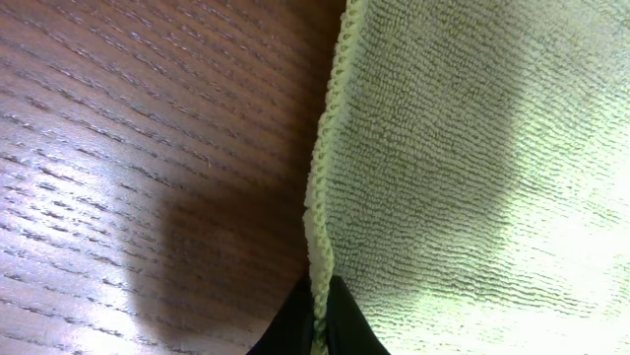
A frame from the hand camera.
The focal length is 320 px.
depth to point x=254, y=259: 9 cm
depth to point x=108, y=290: 8 cm
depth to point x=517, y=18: 9 cm
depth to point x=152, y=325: 9 cm
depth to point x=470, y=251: 11 cm
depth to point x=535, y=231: 12 cm
